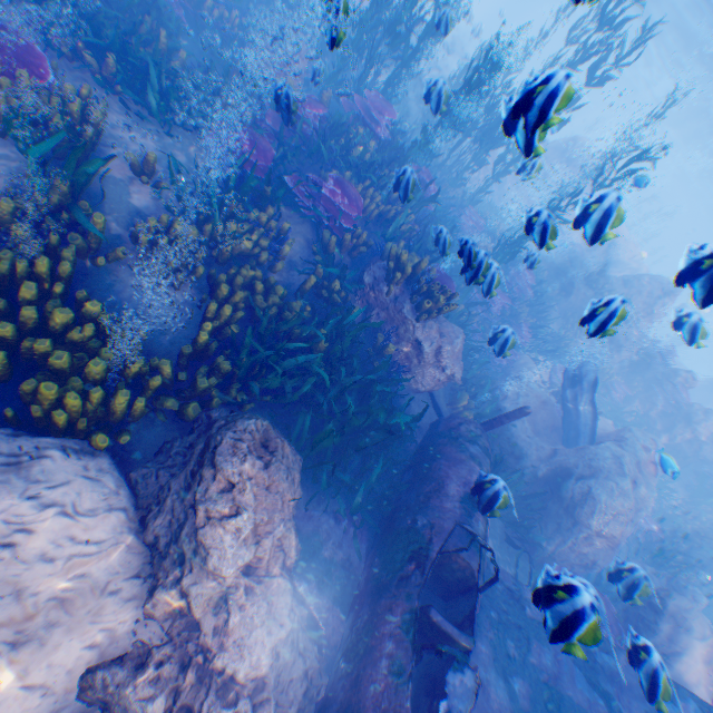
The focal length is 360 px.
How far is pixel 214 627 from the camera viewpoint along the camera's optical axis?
2879mm

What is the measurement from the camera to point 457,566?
4.37m

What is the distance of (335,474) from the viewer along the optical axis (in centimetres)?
541

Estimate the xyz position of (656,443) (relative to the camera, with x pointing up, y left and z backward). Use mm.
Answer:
(-2639, -9060, -10758)

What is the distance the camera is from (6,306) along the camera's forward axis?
3.59m

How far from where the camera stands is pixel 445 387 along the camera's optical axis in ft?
30.5

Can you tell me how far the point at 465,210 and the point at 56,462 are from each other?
14.8 metres

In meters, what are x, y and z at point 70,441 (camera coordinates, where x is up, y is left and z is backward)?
(-0.80, 2.67, -3.33)

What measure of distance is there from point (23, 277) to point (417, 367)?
6.22 meters

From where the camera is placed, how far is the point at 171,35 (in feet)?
24.8

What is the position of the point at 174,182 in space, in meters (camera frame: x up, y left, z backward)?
(2.77, 2.90, -5.67)

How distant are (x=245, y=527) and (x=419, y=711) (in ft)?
8.65

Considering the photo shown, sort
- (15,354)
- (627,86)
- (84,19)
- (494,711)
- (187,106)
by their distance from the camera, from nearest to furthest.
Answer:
(15,354) < (494,711) < (84,19) < (187,106) < (627,86)

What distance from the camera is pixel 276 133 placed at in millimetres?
8023

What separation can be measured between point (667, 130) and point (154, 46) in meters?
59.5

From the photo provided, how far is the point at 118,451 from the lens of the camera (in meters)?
3.94

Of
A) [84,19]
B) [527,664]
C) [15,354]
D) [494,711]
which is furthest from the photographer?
[84,19]

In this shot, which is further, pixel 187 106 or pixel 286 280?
pixel 187 106

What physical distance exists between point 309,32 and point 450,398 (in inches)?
561

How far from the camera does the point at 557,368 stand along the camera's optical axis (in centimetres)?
1418

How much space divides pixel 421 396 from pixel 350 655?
203 inches

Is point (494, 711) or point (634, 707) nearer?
point (494, 711)

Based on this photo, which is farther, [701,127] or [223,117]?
[701,127]
